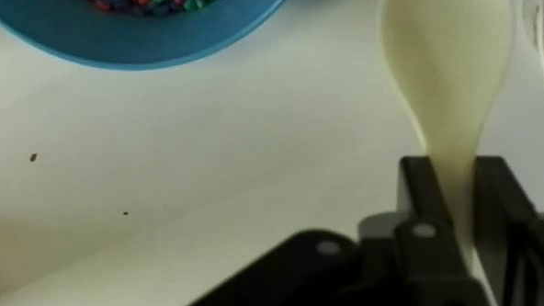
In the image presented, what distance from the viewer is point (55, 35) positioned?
0.288 m

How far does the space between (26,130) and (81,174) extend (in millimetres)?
36

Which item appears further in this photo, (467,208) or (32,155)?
(32,155)

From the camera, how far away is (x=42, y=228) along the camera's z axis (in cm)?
37.7

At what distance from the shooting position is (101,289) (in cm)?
38.1

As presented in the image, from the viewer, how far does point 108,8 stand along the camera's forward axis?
0.307 meters

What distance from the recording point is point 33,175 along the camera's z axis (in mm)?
370

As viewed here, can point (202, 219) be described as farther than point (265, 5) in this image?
Yes

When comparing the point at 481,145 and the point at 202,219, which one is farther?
the point at 202,219

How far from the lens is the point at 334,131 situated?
335 mm

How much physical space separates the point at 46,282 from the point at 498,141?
0.254 meters

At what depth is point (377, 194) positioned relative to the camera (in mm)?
340

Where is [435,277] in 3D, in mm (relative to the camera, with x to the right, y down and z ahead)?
(26, 20, 105)

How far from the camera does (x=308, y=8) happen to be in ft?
1.056

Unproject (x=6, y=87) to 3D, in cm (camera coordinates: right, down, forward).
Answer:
(-13.5, -3.4, 35.9)

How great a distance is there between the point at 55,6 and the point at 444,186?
0.206m

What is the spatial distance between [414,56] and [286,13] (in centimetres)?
14.8

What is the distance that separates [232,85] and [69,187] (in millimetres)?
105

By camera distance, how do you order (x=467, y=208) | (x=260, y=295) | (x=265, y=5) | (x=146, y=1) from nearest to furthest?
(x=260, y=295) → (x=467, y=208) → (x=265, y=5) → (x=146, y=1)

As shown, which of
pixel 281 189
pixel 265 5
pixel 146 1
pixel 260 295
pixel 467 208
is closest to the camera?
pixel 260 295

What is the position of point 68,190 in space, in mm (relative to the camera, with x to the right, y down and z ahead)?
(-107, 20, 368)

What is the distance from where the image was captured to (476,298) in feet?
0.320
